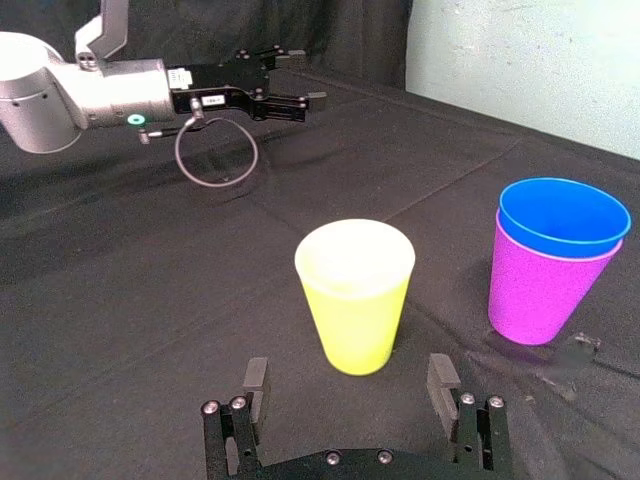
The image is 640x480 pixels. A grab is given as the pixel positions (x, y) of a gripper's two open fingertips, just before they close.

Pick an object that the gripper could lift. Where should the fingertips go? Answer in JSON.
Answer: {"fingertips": [[282, 294], [430, 290]]}

